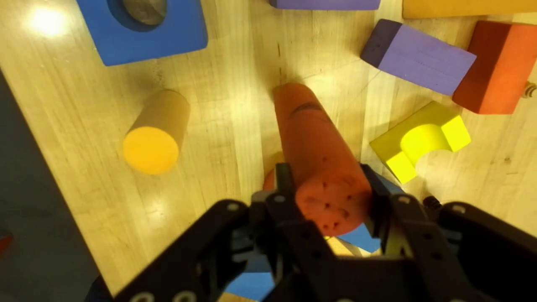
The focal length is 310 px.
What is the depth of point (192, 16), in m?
0.209
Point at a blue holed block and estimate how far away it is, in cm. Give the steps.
Location: (176, 29)
Opposite edges: (89, 33), (206, 33)
Apparent span = 206 - 89 = 117 px
Physical span ≈ 7.7 cm
Distance = focal length × physical span / apparent span = 310 × 7.7 / 117 = 20.4 cm
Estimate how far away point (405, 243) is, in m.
0.097
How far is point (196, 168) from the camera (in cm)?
31.0
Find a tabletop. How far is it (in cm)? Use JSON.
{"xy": [226, 126], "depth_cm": 29.2}
